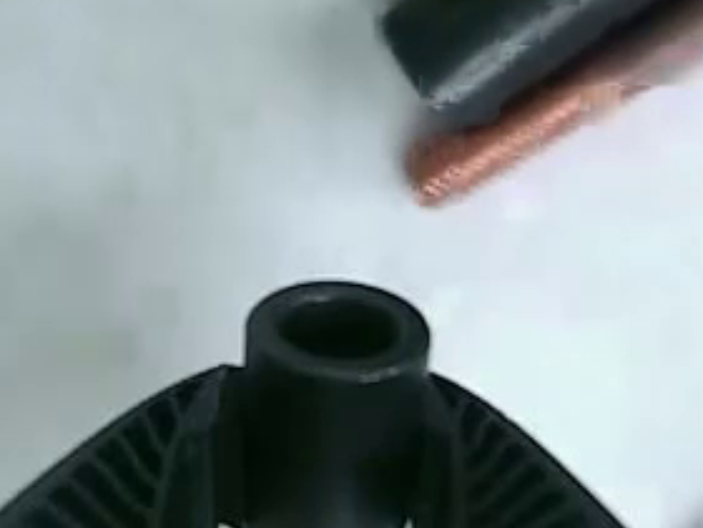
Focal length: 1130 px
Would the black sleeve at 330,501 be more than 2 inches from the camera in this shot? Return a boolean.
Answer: true
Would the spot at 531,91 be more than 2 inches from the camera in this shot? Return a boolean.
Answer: true
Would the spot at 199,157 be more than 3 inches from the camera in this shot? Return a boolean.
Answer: true
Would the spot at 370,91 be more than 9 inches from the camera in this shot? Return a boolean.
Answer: false
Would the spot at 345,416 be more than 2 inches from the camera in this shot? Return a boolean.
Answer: true
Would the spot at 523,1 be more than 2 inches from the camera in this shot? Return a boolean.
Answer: true
